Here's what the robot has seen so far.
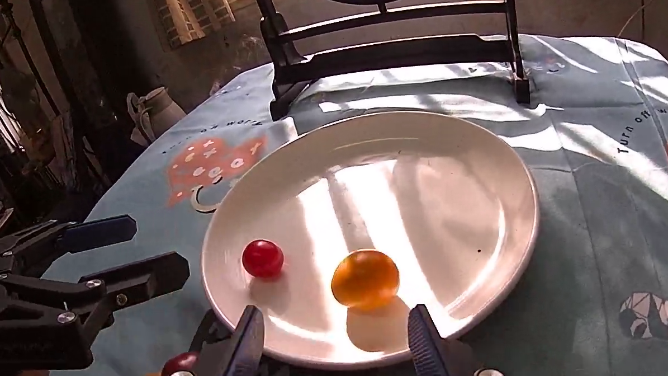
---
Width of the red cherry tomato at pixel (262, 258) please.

32 millimeters

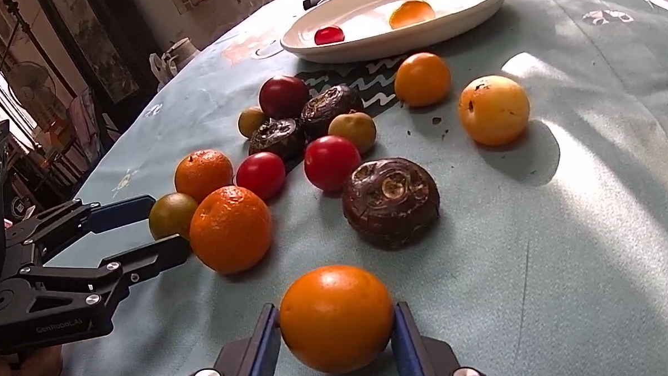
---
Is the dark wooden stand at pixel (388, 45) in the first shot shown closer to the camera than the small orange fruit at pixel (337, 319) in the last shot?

no

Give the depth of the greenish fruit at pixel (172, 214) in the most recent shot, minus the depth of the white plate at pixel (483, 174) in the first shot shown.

-64 millimeters

